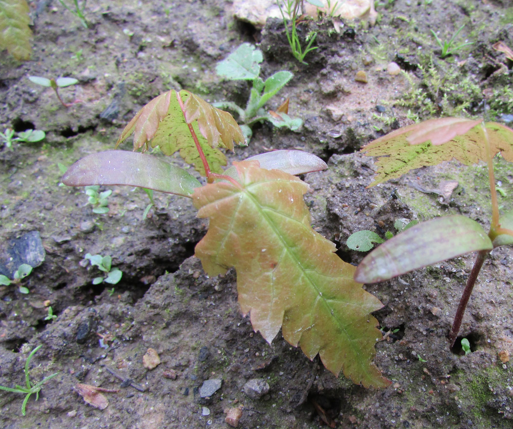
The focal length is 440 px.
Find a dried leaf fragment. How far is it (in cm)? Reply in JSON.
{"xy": [94, 395], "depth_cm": 10.3}
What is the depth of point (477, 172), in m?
0.123
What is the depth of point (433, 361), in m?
0.097
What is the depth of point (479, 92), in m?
0.134
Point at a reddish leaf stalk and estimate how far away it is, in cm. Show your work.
Position in the image: (466, 295)
Opposite edges: (449, 344), (482, 250)
Size in pixels = √((482 - 449)² + (344 - 250)²) = 100 px
Physical size ≈ 2.0 cm
Depth = focal length · physical size / size in pixels = 440 · 2.0 / 100 = 8.8 cm
